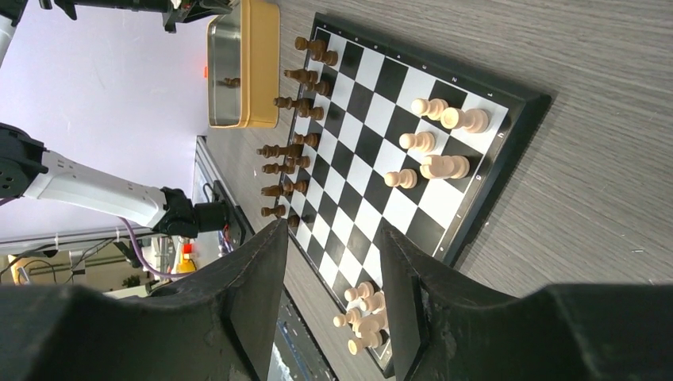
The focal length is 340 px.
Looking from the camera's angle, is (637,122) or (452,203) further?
(452,203)

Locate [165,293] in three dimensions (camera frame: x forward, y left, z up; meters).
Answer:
(0.071, 0.036, -0.021)

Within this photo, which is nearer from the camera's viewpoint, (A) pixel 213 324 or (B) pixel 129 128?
(A) pixel 213 324

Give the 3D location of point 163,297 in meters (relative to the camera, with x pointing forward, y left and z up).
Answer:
(0.067, 0.034, -0.021)

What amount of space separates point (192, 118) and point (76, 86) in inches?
9.85

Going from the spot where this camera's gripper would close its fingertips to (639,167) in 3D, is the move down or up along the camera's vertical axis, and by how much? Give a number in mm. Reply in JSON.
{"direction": "up", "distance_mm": 30}

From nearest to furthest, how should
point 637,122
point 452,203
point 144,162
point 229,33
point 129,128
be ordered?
point 637,122 < point 452,203 < point 229,33 < point 129,128 < point 144,162

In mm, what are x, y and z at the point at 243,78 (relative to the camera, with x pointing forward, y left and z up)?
(487, 136, 160)

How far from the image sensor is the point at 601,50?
0.188 m

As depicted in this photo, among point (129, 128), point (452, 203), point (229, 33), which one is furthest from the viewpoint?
point (129, 128)

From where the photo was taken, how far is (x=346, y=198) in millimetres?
363

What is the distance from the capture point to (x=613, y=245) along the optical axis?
0.618 feet

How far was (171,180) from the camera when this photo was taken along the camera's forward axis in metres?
0.975

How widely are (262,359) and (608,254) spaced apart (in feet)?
0.644

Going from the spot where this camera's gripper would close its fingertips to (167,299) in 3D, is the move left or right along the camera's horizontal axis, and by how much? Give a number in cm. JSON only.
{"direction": "left", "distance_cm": 2.7}

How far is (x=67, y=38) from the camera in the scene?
0.687m

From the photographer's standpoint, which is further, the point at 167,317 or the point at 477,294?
the point at 477,294

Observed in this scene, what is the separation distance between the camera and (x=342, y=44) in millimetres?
353

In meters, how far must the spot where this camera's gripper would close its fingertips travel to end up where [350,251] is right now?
0.220

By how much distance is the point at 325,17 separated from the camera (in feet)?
1.240

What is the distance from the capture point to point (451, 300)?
0.066 metres

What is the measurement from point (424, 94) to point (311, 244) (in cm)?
23.9

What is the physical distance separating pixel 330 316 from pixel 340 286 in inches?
2.93

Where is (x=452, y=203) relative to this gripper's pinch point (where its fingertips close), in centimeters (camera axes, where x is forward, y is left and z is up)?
(10.5, -8.8, 0.8)

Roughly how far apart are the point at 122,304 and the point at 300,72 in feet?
1.216

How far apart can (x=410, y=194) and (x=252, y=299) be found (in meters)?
0.216

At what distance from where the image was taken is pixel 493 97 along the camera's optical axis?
22.4cm
